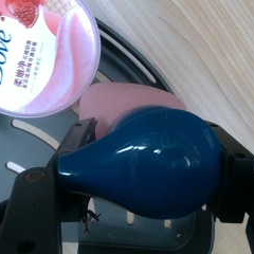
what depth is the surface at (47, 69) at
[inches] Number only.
5.9

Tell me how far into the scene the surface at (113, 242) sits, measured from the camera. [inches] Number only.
9.3

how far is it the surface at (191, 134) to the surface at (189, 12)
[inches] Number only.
8.1

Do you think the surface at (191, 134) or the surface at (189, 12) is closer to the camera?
surface at (191, 134)

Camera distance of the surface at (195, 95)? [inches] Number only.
9.6

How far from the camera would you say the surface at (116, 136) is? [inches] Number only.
3.1

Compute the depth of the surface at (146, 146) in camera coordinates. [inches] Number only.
2.9

